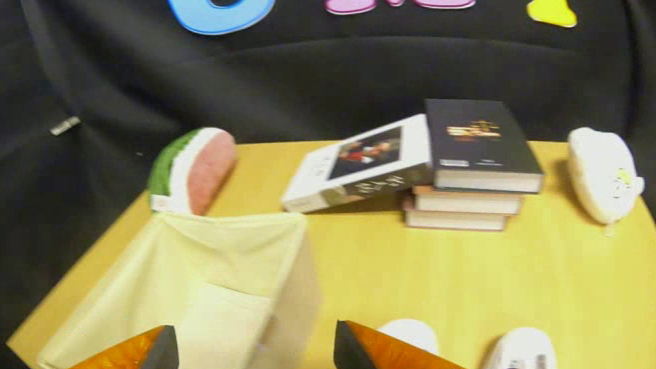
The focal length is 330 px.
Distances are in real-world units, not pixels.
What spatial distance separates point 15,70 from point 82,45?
0.28 m

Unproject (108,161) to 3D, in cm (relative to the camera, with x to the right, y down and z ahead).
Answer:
(-71.5, -9.6, 90.9)

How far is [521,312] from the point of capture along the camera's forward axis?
0.34 m

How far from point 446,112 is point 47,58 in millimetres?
1184

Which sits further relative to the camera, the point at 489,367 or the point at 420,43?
the point at 420,43

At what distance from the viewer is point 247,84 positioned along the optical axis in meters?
0.81

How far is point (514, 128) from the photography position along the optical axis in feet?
1.67

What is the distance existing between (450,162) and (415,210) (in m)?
0.10

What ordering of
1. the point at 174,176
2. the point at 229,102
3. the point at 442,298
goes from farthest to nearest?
the point at 229,102
the point at 174,176
the point at 442,298

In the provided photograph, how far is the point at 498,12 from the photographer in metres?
0.60

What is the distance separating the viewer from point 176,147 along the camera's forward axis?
61.7 centimetres

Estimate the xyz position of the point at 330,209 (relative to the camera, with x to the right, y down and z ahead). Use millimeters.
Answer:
(4, 50, 580)

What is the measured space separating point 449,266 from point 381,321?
134mm

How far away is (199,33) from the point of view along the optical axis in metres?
0.72

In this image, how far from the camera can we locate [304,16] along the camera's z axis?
0.68 meters

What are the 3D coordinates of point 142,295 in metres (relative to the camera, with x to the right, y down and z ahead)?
(-0.217, 0.156, 0.329)

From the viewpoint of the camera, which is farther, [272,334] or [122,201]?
[122,201]

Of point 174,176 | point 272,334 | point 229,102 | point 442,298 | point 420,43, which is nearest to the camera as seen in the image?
point 272,334

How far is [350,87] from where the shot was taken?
787 millimetres

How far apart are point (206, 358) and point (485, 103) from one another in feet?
2.33

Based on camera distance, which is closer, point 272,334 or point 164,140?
point 272,334

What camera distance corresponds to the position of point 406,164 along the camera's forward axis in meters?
0.47

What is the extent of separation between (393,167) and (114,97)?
2.872ft
